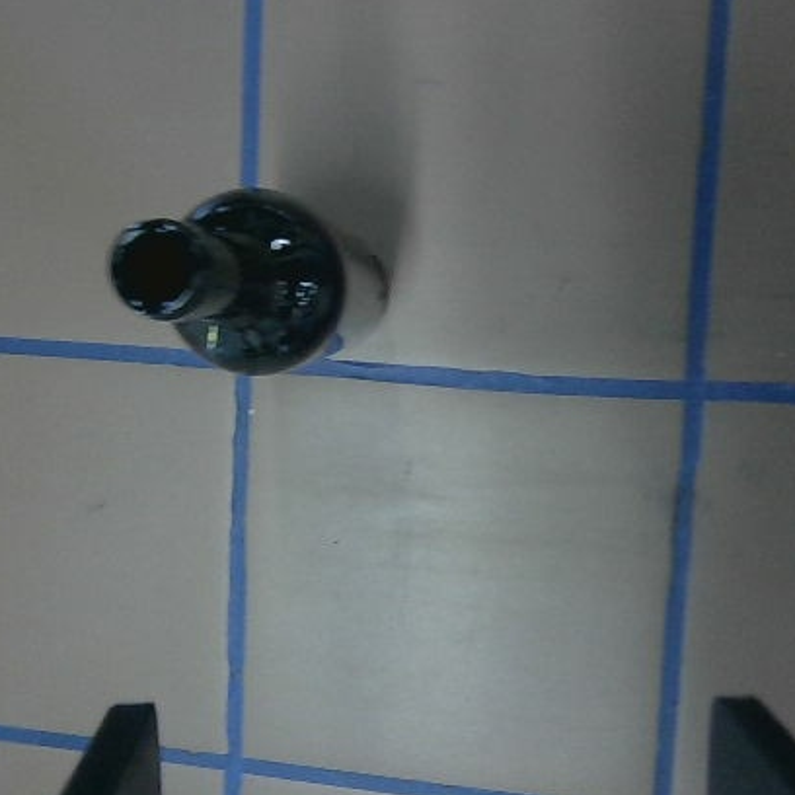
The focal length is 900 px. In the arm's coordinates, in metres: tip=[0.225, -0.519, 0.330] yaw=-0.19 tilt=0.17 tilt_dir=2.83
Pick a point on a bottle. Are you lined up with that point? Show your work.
Bottle: pixel (260, 287)
Where the gripper would land: (487, 451)
Gap right in the picture ≈ -0.067 m
Gap up in the picture ≈ 0.082 m
Picture right, in the arm's axes = (cos(yaw), sin(yaw)) = (cos(-0.19), sin(-0.19)) = (0.982, -0.189)
Picture up, in the arm's axes = (-sin(yaw), cos(yaw)) = (0.189, 0.982)
Move = gap right * picture right + gap up * picture up = -0.067 * (0.982, -0.189) + 0.082 * (0.189, 0.982) = (-0.050, 0.093) m
New position = tip + move = (0.225, -0.519) + (-0.050, 0.093) = (0.175, -0.426) m
Length of the move = sqrt((-0.050)^2 + 0.093^2) = 0.106 m
Lined up (within 0.02 m)? 0.106 >= 0.02, so no
